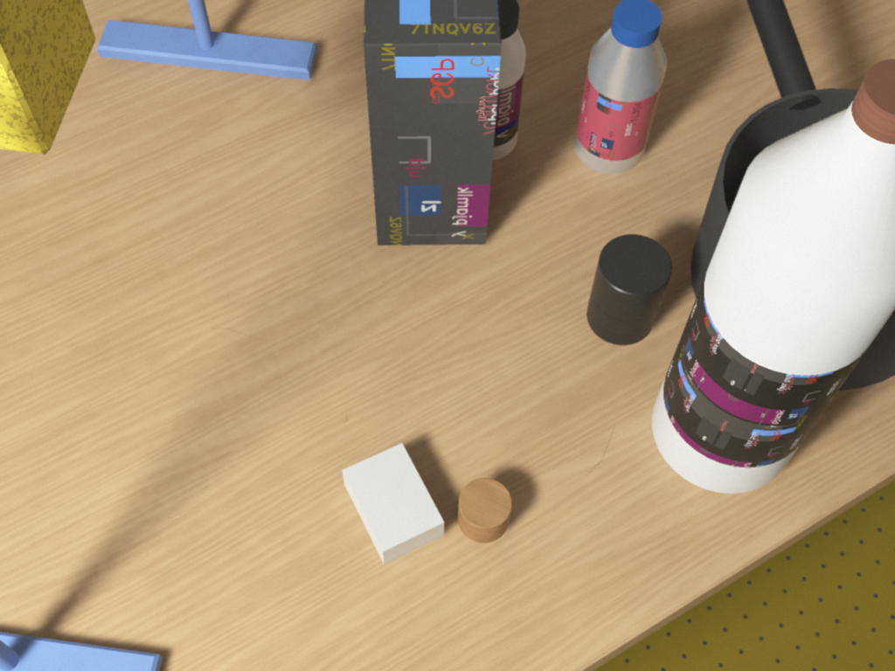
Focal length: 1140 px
What distance is the point at (725, 591) from the camera at? Give it in cm. Answer in JSON.
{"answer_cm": 144.9}
Report the point-to-point distance between the block located at (393, 503) and the bottle located at (621, 89). Give it in cm. Answer in JSON.
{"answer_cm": 30.2}
Kindly provide the distance between the point at (9, 111) and the cylinder located at (484, 510). Give it in cm. Answer in JSON.
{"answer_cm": 33.2}
